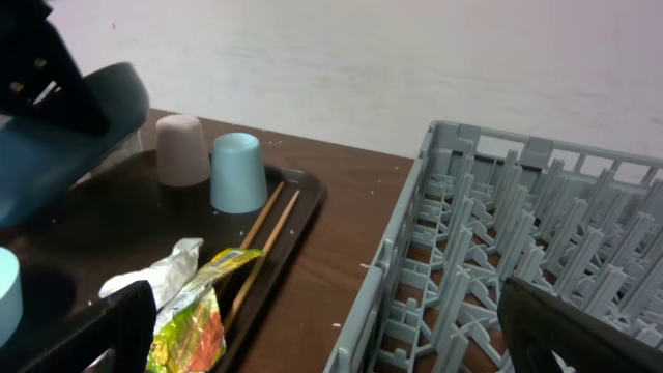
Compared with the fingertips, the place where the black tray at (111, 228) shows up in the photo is higher.
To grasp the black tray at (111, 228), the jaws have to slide left.
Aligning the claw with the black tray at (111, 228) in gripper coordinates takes 248 mm left and 131 mm down.
